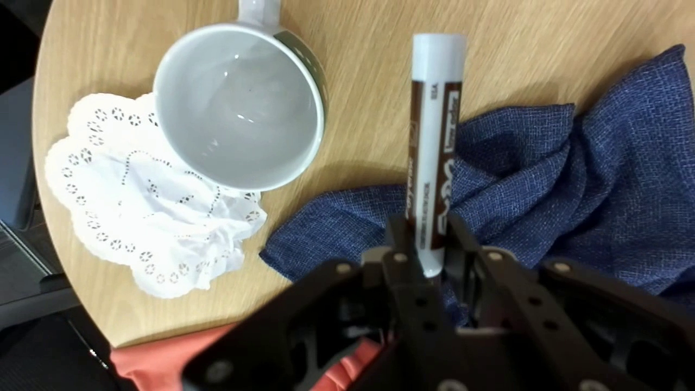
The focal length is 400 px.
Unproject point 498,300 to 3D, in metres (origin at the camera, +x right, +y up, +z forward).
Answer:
(0.039, -0.027, 0.105)

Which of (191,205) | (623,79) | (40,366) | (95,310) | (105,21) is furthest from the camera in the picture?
(40,366)

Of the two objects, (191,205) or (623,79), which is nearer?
(623,79)

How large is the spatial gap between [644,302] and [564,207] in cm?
26.9

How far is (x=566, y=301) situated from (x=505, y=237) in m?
0.26

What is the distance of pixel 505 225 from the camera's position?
1.221ft

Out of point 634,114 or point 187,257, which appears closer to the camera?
point 634,114

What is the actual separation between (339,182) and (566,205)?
207mm

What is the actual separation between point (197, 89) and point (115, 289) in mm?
336

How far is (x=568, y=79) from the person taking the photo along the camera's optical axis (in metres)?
0.34

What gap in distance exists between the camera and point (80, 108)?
0.38 metres

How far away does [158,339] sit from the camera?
561 mm

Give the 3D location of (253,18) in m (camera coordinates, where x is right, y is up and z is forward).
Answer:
(-0.062, 0.114, 0.257)

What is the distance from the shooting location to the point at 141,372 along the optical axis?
584 millimetres

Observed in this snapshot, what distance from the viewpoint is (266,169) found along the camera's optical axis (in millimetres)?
324

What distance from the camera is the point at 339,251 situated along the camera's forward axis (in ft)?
1.42

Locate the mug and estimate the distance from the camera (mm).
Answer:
[239,108], 359 mm

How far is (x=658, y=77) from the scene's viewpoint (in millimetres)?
296

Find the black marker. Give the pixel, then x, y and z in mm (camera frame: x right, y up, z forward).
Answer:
(431,146), at (28, 17, 137)
